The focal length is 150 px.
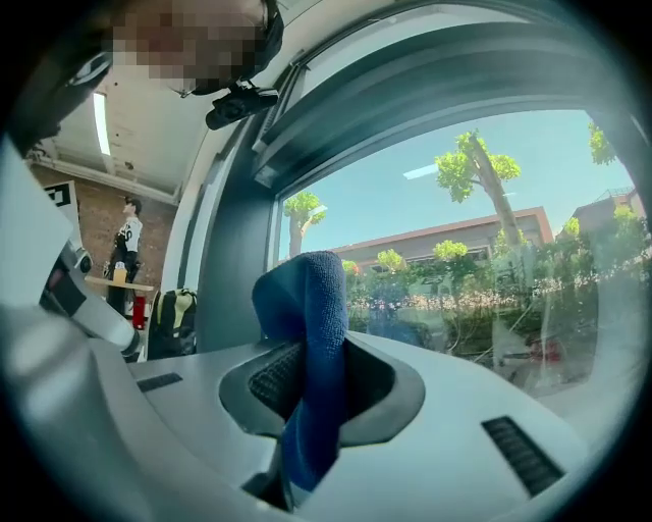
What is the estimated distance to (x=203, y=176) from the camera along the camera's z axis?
2.055 meters

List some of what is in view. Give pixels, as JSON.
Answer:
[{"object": "window glass", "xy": [489, 254]}]

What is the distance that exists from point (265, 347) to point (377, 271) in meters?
0.189

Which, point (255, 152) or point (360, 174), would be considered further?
point (255, 152)

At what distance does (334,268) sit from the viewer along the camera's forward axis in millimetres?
106

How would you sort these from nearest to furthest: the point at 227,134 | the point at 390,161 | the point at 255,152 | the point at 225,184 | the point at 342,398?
the point at 342,398 < the point at 390,161 < the point at 225,184 < the point at 255,152 < the point at 227,134

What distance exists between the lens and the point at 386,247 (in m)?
0.220

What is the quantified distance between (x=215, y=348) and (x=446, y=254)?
0.383 meters

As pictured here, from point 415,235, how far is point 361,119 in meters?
0.199

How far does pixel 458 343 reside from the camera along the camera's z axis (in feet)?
0.494

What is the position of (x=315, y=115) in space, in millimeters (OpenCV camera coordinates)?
(-17, -227, 194)

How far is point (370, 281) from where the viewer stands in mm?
231

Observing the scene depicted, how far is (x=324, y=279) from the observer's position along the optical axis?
0.101 metres

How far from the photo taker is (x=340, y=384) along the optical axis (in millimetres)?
80

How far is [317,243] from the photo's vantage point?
291 mm

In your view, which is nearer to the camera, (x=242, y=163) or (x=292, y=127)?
(x=292, y=127)

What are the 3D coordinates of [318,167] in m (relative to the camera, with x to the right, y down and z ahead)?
(-0.015, -0.170, 0.266)

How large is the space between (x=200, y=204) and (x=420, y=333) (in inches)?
91.14
